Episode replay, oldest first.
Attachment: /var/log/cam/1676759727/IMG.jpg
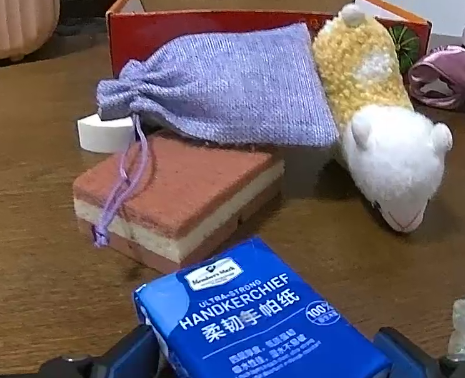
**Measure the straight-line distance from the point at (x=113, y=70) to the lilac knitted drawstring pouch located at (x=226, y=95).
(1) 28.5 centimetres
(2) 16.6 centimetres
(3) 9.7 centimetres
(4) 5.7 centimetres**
(1)

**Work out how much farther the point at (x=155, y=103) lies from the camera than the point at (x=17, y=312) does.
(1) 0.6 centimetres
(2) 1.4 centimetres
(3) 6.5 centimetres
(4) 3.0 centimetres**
(3)

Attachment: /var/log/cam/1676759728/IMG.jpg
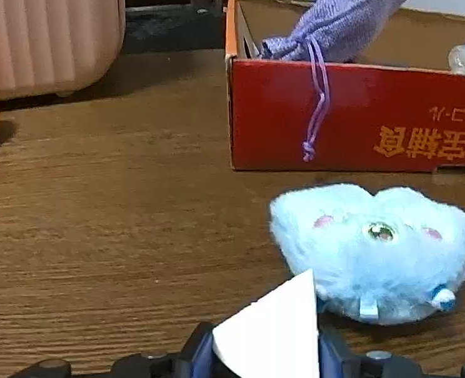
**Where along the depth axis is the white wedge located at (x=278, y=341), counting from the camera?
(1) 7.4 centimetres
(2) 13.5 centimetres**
(2)

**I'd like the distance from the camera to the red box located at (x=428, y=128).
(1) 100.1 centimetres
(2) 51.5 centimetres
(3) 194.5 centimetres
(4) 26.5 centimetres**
(4)

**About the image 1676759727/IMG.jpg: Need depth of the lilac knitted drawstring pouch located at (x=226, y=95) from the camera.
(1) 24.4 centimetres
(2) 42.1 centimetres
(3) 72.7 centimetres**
(1)

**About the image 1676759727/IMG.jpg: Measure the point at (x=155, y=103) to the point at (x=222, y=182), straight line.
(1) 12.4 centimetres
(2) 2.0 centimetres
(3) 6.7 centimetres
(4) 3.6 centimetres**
(3)

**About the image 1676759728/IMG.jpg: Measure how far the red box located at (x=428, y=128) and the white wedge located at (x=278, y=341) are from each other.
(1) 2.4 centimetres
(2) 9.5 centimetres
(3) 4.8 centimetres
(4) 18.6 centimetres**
(4)

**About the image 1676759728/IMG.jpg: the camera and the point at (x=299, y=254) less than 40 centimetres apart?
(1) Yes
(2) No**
(1)

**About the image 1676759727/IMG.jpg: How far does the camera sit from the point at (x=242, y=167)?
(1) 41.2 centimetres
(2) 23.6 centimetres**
(2)

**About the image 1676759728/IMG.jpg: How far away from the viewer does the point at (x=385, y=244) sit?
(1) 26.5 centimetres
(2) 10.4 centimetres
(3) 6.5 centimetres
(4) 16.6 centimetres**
(4)

